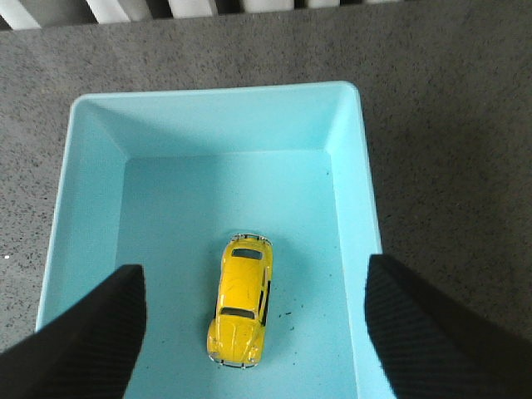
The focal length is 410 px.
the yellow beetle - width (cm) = 4.3
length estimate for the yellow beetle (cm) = 11.4
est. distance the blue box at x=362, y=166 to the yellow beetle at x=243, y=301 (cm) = 14.8
